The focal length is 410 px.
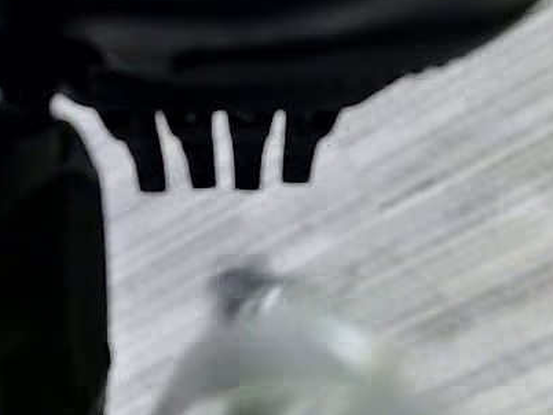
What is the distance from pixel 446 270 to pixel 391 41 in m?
0.543

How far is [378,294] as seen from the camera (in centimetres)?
57.2

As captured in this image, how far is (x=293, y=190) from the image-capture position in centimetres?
60.6

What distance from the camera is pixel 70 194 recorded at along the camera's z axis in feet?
0.232

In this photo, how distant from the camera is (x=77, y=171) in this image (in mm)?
74

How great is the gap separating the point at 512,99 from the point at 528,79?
0.030 m

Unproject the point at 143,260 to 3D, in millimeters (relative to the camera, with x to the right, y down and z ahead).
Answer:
(-218, 87, 662)

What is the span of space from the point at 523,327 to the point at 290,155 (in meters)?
0.508

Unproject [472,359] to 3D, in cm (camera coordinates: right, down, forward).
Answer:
(24.1, 18.9, 54.3)

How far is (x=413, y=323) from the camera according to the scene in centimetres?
56.0

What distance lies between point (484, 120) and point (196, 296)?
46.9 centimetres

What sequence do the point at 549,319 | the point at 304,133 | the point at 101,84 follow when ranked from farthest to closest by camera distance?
the point at 549,319
the point at 304,133
the point at 101,84

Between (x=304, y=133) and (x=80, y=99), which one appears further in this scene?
(x=304, y=133)

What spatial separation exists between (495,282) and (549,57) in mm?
285

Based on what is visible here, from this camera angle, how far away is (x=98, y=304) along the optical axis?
89mm

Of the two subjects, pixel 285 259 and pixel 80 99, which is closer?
pixel 80 99

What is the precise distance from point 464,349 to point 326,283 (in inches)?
7.24

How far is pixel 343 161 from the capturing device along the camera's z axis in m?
0.594

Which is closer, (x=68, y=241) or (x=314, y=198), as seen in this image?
(x=68, y=241)

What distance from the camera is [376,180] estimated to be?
0.582m

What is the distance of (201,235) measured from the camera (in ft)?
2.091

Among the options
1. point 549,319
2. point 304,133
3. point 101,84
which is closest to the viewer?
point 101,84

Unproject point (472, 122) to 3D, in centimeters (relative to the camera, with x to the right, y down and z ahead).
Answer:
(25.1, -11.0, 56.2)
